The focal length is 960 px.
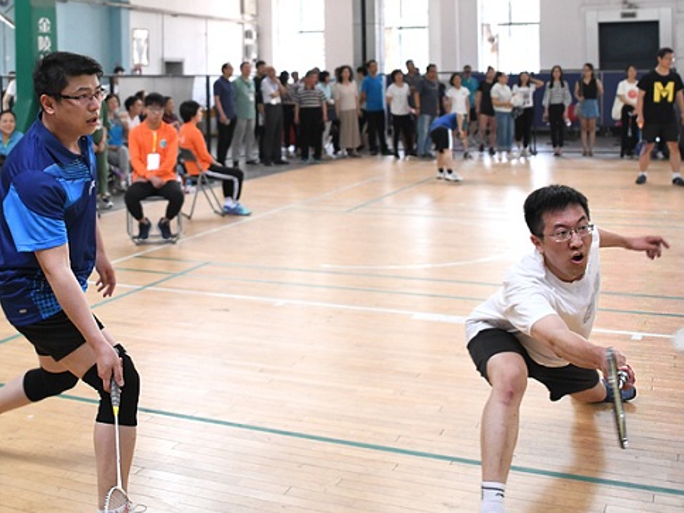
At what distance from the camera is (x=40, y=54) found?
399 inches

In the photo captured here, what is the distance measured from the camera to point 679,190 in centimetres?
1262

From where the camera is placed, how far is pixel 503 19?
84.8 feet

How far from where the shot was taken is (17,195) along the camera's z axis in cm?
300

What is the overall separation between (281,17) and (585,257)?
25556 millimetres

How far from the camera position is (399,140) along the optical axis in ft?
65.7

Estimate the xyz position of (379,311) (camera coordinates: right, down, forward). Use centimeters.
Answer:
(25, 37, 650)

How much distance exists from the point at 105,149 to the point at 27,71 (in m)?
1.99

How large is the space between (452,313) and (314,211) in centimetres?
509

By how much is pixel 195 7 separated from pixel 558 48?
373 inches

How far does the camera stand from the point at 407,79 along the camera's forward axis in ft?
60.0

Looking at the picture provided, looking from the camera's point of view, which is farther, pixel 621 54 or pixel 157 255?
pixel 621 54

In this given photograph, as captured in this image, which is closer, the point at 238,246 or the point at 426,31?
the point at 238,246

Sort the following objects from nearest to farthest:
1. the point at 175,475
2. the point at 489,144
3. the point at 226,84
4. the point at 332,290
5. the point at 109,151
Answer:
the point at 175,475 < the point at 332,290 < the point at 109,151 < the point at 226,84 < the point at 489,144

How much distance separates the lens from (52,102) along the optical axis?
10.1 ft

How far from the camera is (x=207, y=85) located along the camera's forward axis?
54.3 feet

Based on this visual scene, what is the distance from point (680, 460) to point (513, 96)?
14695 mm

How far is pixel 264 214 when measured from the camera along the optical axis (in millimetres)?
11129

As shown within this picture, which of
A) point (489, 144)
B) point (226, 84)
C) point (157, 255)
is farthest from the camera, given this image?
point (489, 144)

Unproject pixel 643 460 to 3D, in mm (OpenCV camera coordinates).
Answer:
(1222, 824, 3884)

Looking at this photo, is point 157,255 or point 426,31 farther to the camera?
point 426,31

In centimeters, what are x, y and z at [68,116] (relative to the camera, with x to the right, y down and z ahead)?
(-88, -45, 309)

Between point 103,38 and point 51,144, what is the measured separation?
1948cm
